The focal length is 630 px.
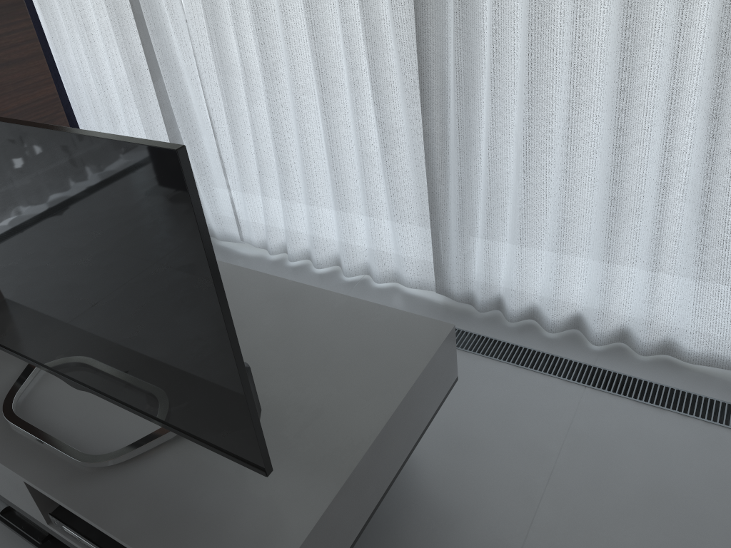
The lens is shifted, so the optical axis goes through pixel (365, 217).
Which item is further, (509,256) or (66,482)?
(509,256)

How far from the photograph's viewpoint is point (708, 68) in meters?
1.70

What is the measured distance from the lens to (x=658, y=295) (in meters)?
2.09

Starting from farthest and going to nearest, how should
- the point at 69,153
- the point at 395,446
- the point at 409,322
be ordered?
the point at 409,322, the point at 395,446, the point at 69,153

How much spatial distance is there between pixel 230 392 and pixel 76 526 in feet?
2.03

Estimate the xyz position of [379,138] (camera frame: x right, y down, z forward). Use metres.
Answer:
(0.05, -0.30, 2.37)

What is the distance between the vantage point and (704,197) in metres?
1.83

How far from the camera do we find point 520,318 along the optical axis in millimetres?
2442

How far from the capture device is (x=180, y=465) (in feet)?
4.60

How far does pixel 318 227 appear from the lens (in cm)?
282

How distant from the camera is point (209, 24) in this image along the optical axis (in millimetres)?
2530

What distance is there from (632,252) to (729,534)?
85 centimetres

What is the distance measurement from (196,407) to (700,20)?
159 centimetres

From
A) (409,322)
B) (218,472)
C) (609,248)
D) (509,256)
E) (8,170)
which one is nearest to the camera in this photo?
(8,170)

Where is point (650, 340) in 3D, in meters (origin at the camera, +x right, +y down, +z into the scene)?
(0.98, 0.42, 2.18)

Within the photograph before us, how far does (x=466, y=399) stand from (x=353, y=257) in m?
0.88

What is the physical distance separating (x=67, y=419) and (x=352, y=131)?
145 centimetres

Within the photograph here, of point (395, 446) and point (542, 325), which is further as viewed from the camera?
point (542, 325)

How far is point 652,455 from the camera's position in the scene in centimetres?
187

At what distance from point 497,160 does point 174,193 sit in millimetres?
1432

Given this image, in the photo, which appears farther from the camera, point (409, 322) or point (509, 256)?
point (509, 256)

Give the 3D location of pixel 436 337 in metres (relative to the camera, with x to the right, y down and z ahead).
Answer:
(0.19, 0.32, 1.68)

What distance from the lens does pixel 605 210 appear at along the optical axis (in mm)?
2023
